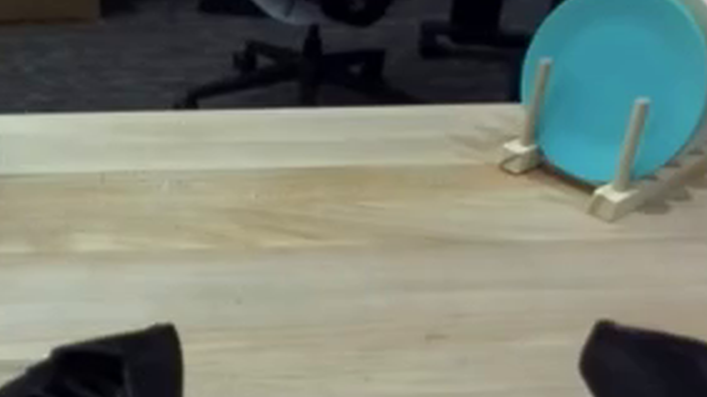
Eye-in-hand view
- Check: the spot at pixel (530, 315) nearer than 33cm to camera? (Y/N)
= N.
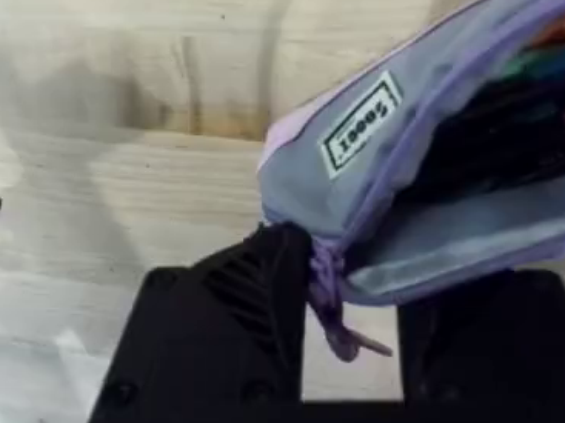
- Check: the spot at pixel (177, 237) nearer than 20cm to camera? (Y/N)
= N.
